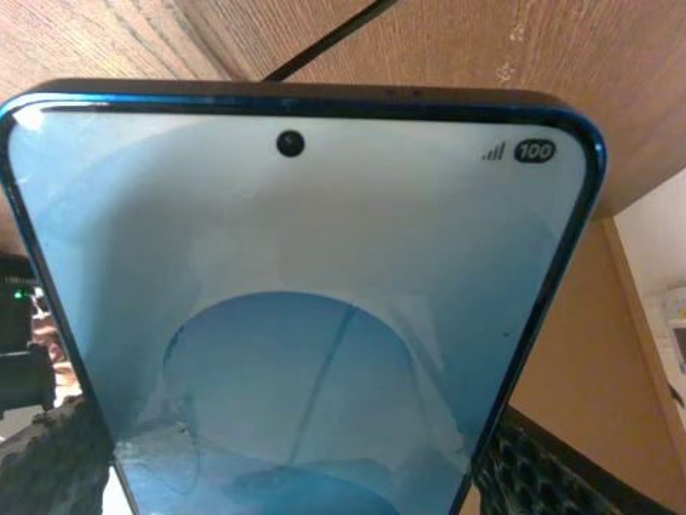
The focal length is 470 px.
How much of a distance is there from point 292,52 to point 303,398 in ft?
0.646

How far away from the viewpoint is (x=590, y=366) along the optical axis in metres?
0.835

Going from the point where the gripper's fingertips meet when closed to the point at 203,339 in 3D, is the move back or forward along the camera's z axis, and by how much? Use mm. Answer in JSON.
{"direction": "back", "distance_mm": 22}

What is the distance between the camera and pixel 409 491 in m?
0.096

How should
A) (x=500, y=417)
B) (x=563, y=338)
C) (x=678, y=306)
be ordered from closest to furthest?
1. (x=500, y=417)
2. (x=678, y=306)
3. (x=563, y=338)

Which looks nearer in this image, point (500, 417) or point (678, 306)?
point (500, 417)

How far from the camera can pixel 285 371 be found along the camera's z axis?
7.7 centimetres

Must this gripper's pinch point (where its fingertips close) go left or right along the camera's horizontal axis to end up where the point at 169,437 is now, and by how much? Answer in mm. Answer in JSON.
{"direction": "left", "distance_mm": 23}

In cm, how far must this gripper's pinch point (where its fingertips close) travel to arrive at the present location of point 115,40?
18.7

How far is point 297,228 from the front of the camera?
0.210 ft

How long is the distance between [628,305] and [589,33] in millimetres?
710

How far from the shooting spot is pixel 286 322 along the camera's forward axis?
0.072 m

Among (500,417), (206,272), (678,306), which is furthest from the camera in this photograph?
(678,306)

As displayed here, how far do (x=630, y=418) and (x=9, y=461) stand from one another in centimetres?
94.9

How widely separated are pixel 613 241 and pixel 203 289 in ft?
3.069

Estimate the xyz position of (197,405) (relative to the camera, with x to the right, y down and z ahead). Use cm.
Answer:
(-2.6, 2.6, 8.0)

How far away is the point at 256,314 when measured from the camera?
71mm

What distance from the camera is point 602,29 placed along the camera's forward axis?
0.876ft

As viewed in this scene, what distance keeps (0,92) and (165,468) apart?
0.216 metres

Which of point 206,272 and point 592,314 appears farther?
point 592,314

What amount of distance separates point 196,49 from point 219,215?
7.22 inches

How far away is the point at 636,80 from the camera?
0.337 metres

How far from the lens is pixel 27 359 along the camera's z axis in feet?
1.496

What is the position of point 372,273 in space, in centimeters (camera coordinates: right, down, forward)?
(0.4, 0.2, 6.8)

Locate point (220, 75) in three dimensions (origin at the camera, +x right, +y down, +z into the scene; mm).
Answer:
(-64, -95, 236)

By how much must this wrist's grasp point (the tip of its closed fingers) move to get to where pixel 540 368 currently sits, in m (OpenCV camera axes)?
(0.354, 0.160, 0.749)

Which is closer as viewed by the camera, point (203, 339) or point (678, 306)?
point (203, 339)
